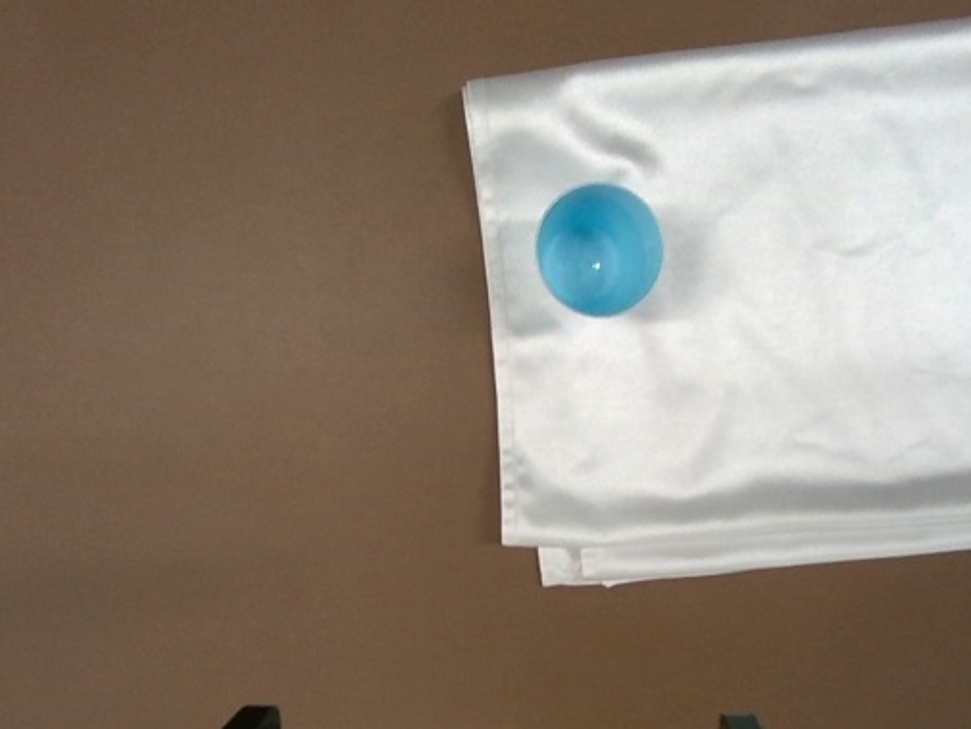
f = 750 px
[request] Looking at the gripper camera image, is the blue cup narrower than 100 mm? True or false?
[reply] True.
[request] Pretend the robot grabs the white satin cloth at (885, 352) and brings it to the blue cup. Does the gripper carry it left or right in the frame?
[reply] left
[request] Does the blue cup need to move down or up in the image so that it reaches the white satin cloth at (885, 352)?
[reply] down
